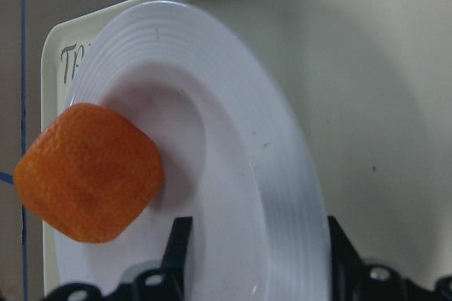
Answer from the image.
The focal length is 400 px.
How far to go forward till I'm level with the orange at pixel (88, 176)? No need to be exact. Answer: Looks like 1 inch.
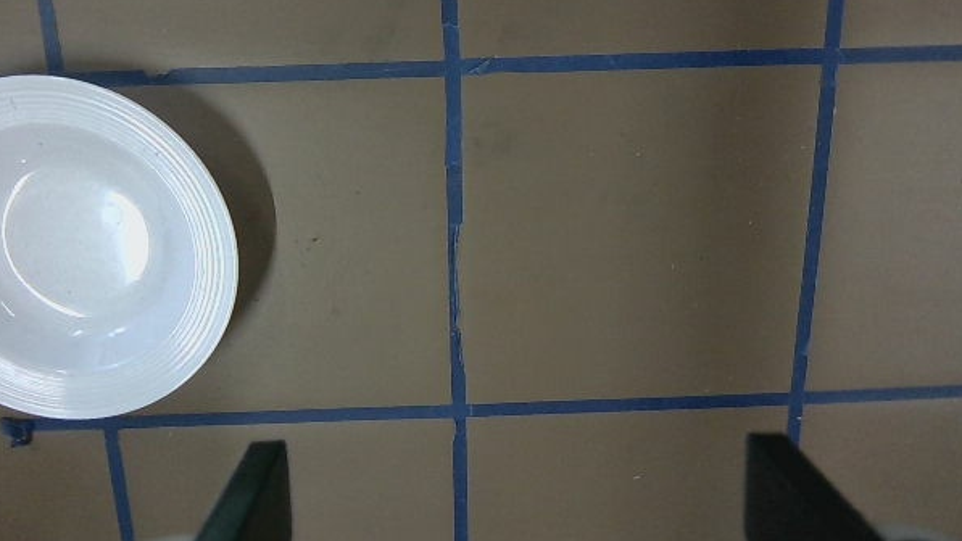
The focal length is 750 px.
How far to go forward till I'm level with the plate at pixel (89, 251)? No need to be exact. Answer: Looks like 13 inches.
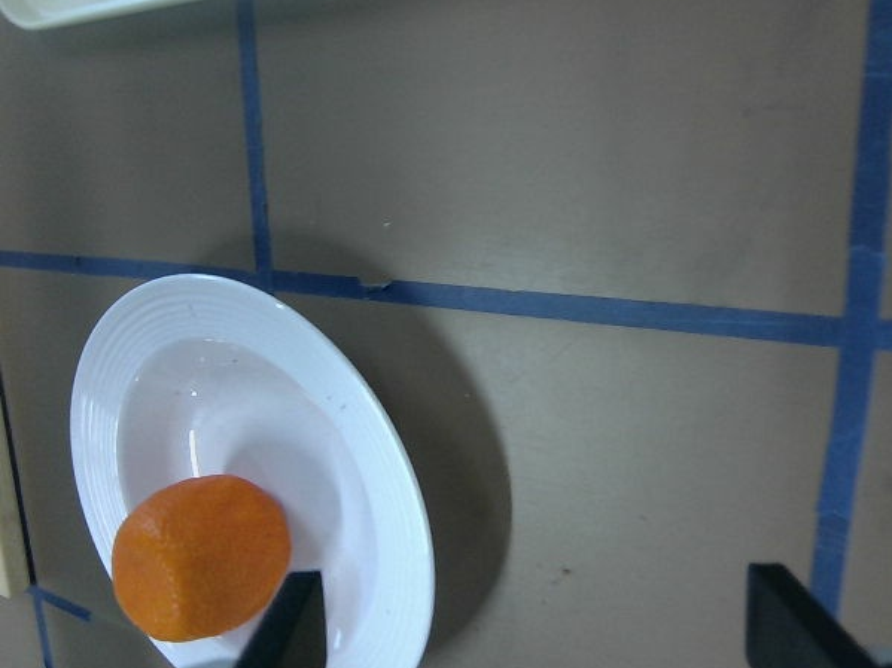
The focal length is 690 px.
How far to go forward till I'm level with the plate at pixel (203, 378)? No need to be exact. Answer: Looks like 7 inches.
